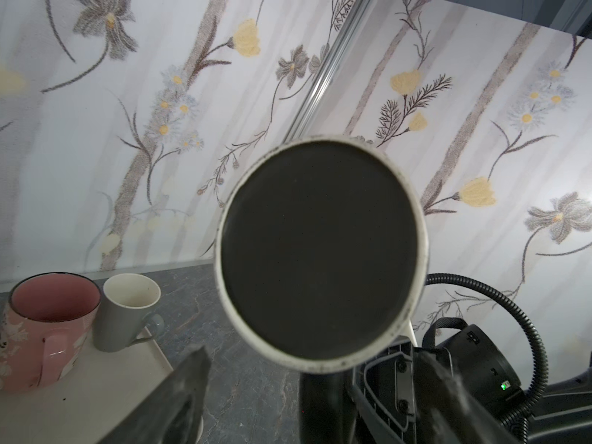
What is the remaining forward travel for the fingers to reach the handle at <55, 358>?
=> Close to 12.4 centimetres.
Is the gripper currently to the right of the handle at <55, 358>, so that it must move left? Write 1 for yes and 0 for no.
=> 1
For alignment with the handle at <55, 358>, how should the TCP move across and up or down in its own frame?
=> It's 28.3 centimetres left and 16.5 centimetres down in the gripper's frame.
